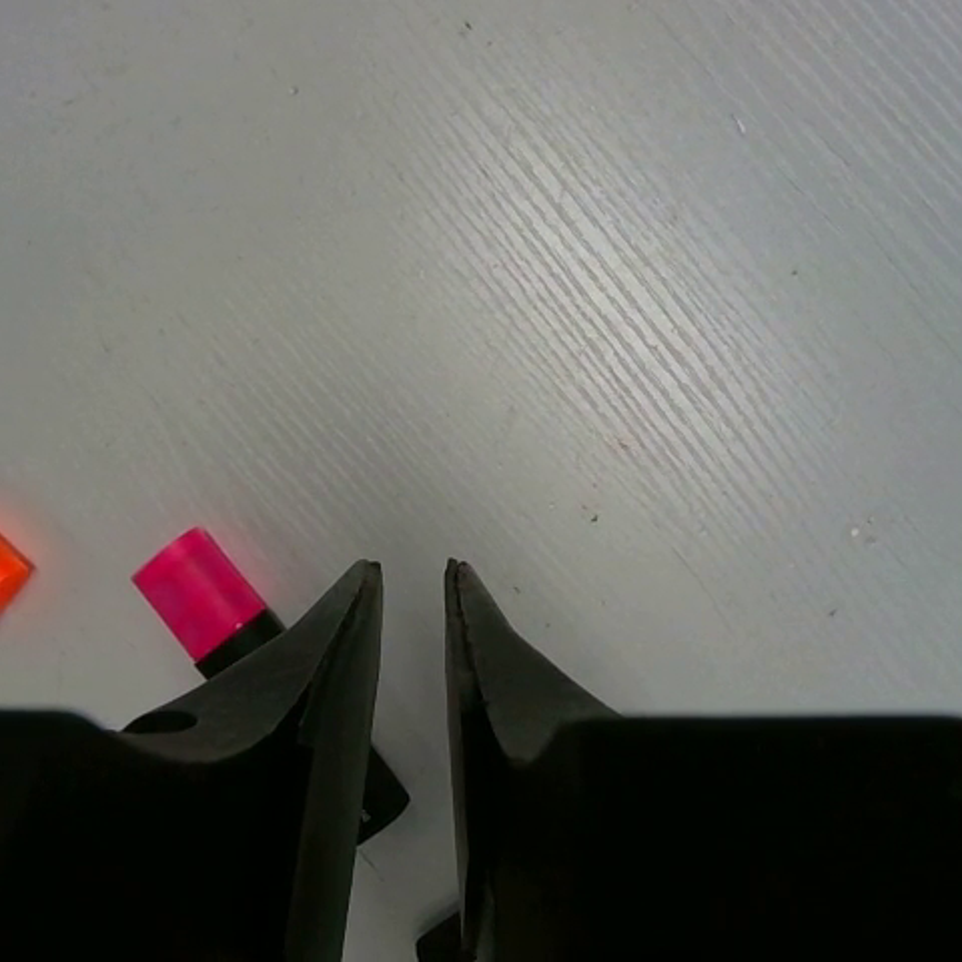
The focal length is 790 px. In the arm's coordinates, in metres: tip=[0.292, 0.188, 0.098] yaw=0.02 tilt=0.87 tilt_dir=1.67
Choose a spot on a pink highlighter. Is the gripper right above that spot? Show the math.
Pink highlighter: at (205, 598)
Spot straight below the gripper: (452, 542)
Gap right in the image ≈ -0.070 m
Gap up in the image ≈ -0.017 m
Image right, in the arm's axes = (cos(yaw), sin(yaw)) = (cos(0.02), sin(0.02)) = (1.000, 0.020)
Image up, in the arm's axes = (-sin(yaw), cos(yaw)) = (-0.020, 1.000)
Move = gap right × image right + gap up × image up = -0.070 × (1.000, 0.020) + (-0.017) × (-0.020, 1.000) = (-0.070, -0.018) m
Goal = tip + move = (0.292, 0.188) + (-0.070, -0.018) = (0.222, 0.170) m
Length of the move = √((-0.070)² + (-0.018)²) = 0.072 m
Lined up (within 0.02 m)? 0.072 ≥ 0.02, so no
